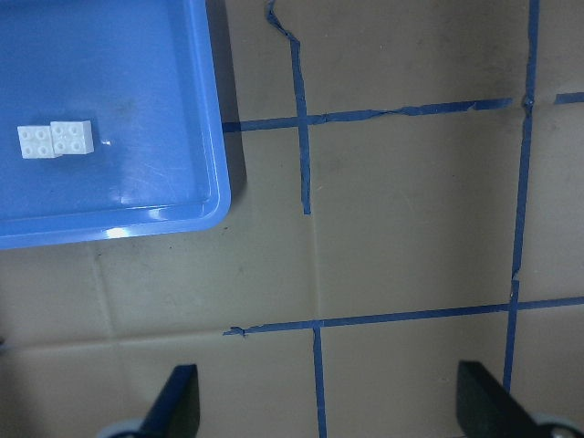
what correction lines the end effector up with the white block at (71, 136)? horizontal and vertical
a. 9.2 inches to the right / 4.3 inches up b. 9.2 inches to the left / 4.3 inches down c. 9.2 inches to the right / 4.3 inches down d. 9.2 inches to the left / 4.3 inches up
d

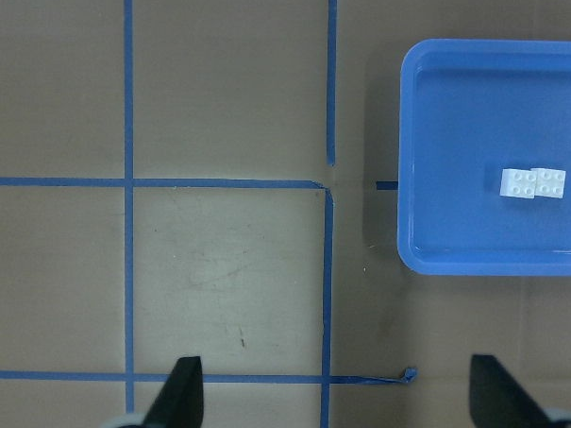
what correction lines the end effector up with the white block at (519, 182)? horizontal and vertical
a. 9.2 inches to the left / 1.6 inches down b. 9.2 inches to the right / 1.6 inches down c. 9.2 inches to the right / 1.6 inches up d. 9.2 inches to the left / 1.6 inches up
c

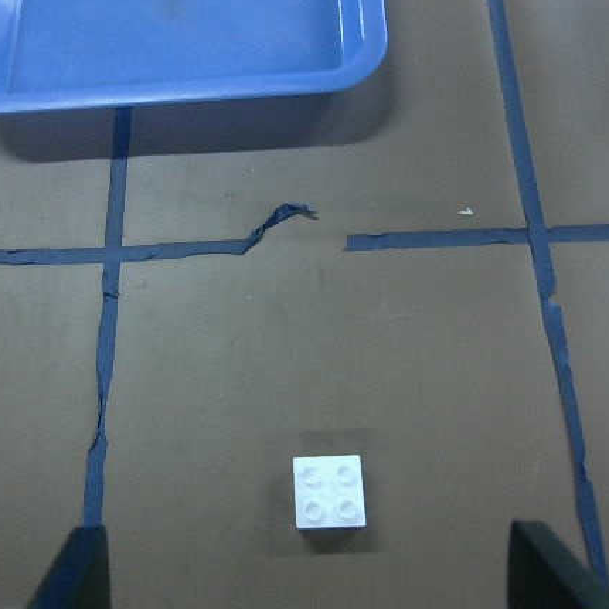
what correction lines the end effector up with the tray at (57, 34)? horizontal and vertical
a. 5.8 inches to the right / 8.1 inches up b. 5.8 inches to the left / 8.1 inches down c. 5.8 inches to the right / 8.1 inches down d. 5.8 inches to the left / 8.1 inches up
d

